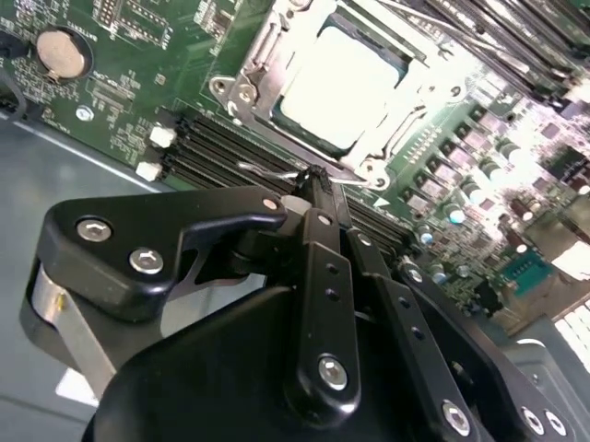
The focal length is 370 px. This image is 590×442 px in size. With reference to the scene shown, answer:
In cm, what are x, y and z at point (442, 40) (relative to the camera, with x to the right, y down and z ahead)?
(6.5, -7.7, 15.7)

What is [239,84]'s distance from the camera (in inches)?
6.56

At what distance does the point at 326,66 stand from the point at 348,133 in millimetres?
32

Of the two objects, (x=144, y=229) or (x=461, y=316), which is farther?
(x=461, y=316)

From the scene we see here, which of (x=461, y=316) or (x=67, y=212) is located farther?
(x=461, y=316)

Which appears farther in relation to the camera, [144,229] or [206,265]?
[206,265]

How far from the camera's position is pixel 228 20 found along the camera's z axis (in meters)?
0.156

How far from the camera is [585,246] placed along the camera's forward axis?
0.587ft

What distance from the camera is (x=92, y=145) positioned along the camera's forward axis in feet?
0.623

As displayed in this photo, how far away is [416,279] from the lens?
0.120 metres

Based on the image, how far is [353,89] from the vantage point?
16.2 cm

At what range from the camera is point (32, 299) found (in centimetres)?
8.0

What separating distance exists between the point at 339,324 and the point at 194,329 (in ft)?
0.098

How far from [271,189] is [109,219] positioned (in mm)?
123

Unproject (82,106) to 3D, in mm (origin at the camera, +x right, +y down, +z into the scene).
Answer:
(-104, -55, 178)

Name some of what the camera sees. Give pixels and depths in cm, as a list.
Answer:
- cpu (341,75): 15.9 cm

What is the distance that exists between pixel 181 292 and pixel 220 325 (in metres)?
0.028

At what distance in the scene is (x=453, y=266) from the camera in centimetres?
22.6
